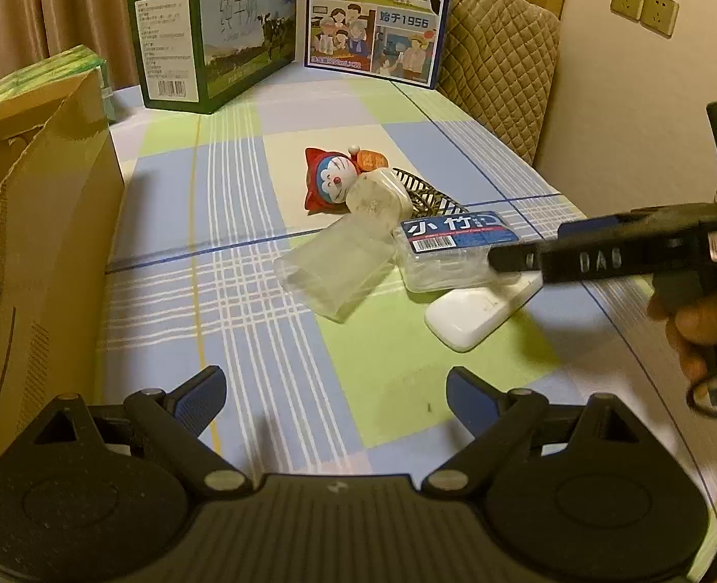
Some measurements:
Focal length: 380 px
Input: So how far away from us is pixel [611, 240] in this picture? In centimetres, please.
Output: Roughly 14.2 centimetres from the viewpoint.
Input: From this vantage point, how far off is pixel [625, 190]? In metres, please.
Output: Looks like 0.695 metres.
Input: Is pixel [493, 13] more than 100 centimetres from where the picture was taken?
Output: no
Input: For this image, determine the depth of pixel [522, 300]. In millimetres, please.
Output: 260 millimetres or so.
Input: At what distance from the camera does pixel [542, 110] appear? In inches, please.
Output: It's roughly 30.0 inches from the lens.
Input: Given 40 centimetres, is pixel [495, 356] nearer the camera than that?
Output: yes
